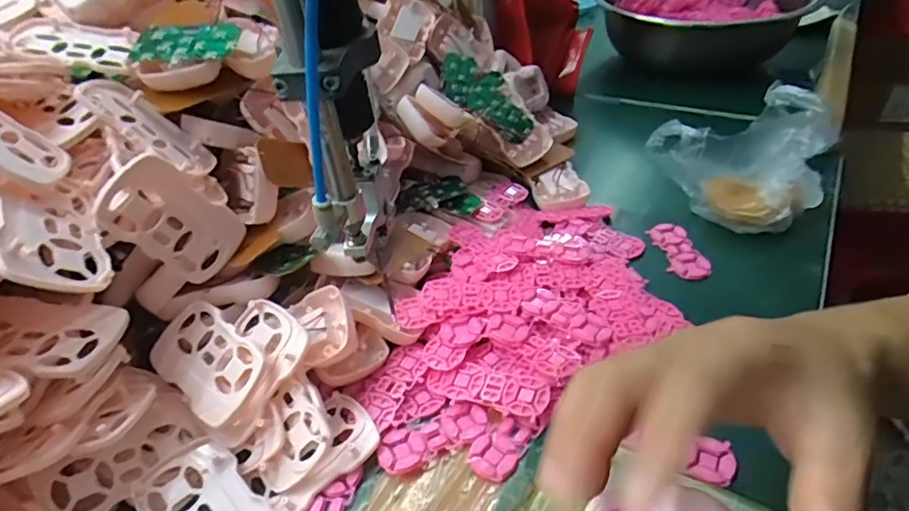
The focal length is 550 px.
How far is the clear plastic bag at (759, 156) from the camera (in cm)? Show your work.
Endpoints: (663, 172), (831, 111)
Actual size ≈ 17.2 cm
Size in pixels = √((831 − 663)² + (172 − 111)²) = 179 px
Depth = focal length × actual size ÷ size in pixels = 550 × 17.2 ÷ 179 = 52.8 cm
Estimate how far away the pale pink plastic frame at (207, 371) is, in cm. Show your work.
Endpoints: (169, 324), (247, 401)
Actual size ≈ 7.2 cm
Size in pixels = √((247 − 169)² + (401 − 324)²) = 110 px
Depth = focal length × actual size ÷ size in pixels = 550 × 7.2 ÷ 110 = 36.0 cm
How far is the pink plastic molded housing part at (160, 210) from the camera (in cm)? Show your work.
Endpoints: (108, 180), (233, 254)
Actual size ≈ 9.4 cm
Size in pixels = √((233 − 108)² + (254 − 180)²) = 145 px
Depth = focal length × actual size ÷ size in pixels = 550 × 9.4 ÷ 145 = 35.7 cm
